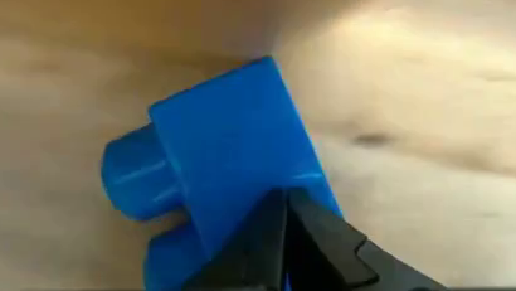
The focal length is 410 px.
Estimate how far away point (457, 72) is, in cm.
14.7
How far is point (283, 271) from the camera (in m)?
0.071
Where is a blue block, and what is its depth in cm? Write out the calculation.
Position in the image: (223, 149)
Opposite edges: (125, 214), (306, 134)
Size in the image = √((306 - 125)² + (214 - 134)²) = 198 px
Real size ≈ 5.4 cm
Distance from the camera = focal length · real size / size in the image = 410 · 5.4 / 198 = 11.2 cm
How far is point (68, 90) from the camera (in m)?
0.141
